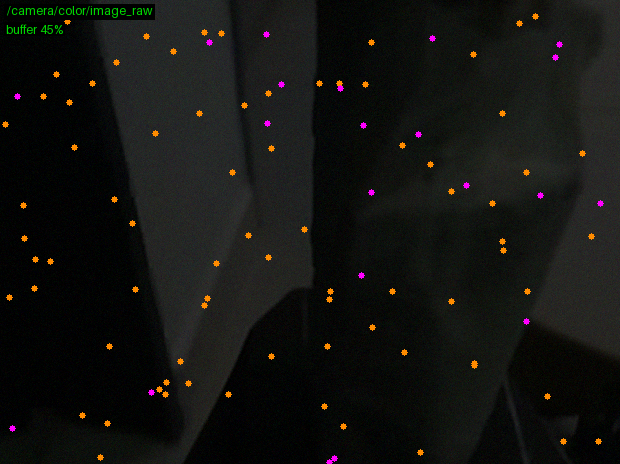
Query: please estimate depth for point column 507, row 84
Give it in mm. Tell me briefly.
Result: I'd estimate 65 mm.
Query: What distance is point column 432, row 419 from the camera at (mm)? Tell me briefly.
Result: Point column 432, row 419 sits about 62 mm away.
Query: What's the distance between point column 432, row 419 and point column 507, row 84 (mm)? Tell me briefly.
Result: About 25 mm apart.
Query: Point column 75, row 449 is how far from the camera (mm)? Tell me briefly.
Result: I'd estimate 1005 mm.
